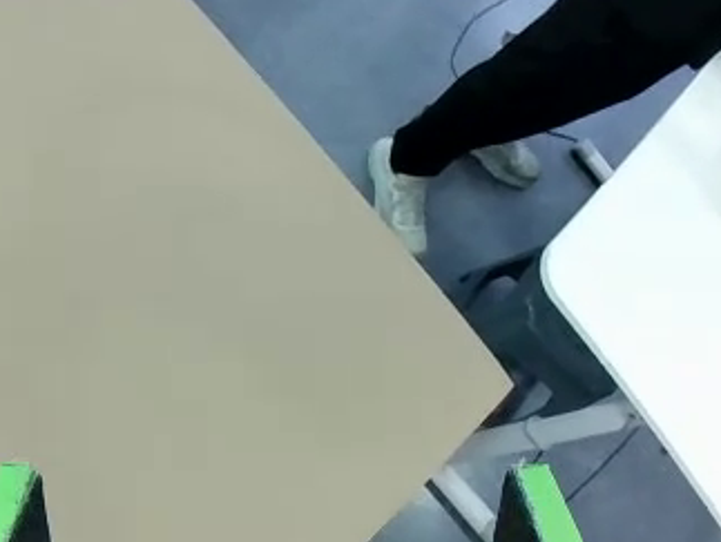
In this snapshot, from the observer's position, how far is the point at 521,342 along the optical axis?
1.552m

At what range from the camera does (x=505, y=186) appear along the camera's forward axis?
2.126 metres

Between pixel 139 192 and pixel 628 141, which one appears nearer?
pixel 139 192

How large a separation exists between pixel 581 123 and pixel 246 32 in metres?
1.014

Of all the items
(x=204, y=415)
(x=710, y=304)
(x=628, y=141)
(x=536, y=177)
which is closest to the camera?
(x=204, y=415)

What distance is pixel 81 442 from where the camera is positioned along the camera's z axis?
69.4 cm

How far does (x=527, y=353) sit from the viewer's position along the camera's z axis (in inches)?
61.52

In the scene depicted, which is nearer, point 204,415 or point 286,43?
point 204,415

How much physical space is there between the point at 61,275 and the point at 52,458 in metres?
0.175

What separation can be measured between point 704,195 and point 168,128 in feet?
2.549

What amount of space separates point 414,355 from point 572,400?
2.738ft

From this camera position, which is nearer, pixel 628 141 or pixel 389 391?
pixel 389 391

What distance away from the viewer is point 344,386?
811mm

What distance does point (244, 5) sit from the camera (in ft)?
6.509

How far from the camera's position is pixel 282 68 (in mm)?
1965

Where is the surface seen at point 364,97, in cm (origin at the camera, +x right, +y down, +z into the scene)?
(1.7, -44.2, 203.4)

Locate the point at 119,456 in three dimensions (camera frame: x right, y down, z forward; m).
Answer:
(-0.218, 0.171, 0.705)

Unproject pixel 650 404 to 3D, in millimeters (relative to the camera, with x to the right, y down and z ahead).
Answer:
(370, 167, 975)

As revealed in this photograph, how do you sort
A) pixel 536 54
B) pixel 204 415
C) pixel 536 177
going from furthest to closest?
1. pixel 536 177
2. pixel 536 54
3. pixel 204 415

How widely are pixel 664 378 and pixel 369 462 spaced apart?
1.433 ft

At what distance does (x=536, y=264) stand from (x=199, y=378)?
38.80 inches

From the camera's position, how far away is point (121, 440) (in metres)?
0.709

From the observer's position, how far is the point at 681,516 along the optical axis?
6.697 ft
